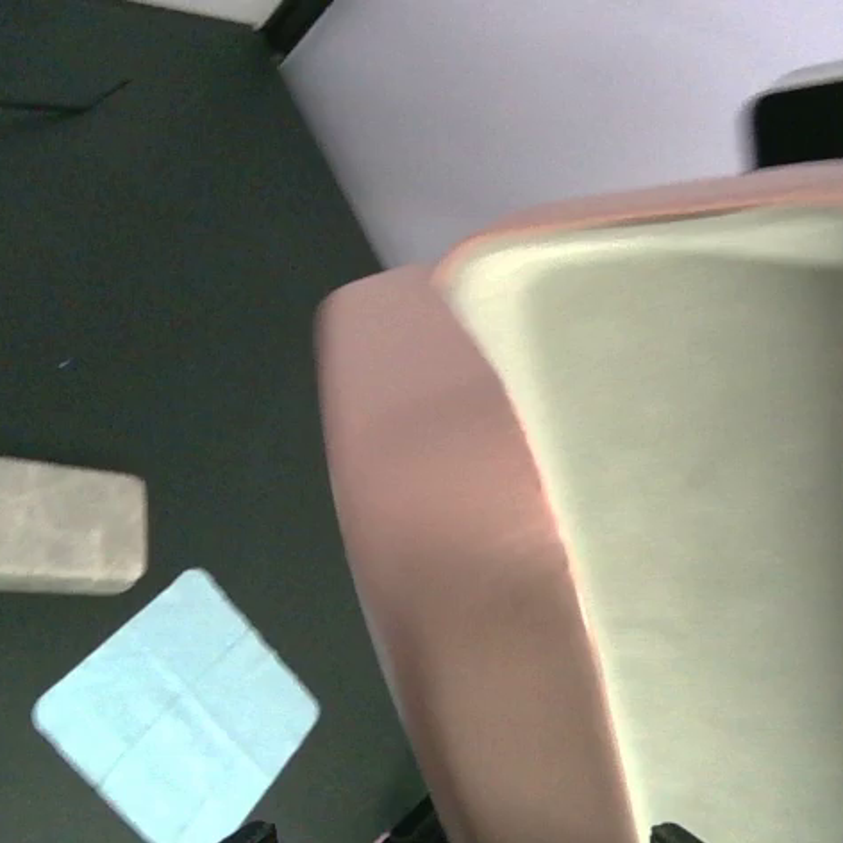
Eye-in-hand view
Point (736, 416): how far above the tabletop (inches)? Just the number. 17.3
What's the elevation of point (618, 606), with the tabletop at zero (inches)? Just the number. 15.8
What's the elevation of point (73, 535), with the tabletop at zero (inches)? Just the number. 1.4
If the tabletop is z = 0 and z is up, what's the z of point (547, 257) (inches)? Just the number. 16.9
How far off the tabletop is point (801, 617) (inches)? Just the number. 16.9
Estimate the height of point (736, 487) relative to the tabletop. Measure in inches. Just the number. 17.1
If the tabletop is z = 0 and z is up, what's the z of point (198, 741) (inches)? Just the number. 0.0
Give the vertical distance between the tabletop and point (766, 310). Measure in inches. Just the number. 17.7
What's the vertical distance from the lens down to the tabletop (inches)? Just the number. 18.6
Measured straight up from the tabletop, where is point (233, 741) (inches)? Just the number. 0.0
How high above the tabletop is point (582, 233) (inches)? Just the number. 17.1
